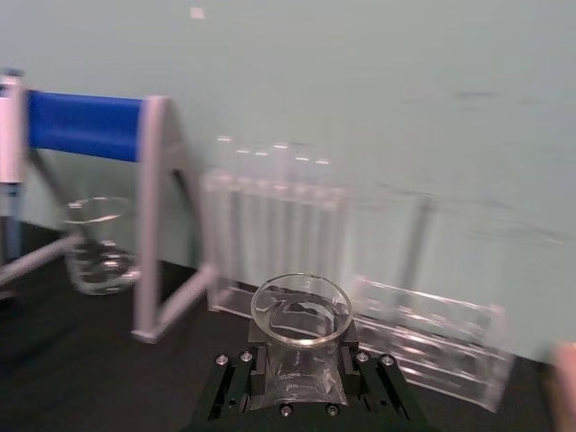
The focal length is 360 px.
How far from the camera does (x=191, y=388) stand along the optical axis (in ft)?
1.192

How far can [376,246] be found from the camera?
0.435 meters

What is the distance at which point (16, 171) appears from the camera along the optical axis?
43.6 cm

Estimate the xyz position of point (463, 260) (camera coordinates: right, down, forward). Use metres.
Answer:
(0.197, 0.049, 0.401)

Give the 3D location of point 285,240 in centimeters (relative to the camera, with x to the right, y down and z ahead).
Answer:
(-0.4, 3.1, 46.9)

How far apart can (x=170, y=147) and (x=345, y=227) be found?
225mm

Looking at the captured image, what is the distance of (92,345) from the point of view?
41.2 cm

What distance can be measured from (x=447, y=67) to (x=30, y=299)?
58.4 cm

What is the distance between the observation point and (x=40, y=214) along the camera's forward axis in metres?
0.670

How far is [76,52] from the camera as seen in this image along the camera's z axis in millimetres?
496

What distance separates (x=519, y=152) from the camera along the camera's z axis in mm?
340

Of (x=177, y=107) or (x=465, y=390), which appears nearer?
(x=465, y=390)

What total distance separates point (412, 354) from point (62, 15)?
626 millimetres

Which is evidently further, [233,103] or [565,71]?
[233,103]

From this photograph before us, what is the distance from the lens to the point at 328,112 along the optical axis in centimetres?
39.5

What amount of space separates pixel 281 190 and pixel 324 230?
85mm

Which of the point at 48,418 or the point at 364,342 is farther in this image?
the point at 364,342

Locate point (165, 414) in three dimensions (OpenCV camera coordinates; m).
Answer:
(-0.117, 0.189, 0.336)

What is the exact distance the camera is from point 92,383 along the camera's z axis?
1.196 ft

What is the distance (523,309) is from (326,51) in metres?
0.357

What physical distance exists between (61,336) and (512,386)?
0.514 metres
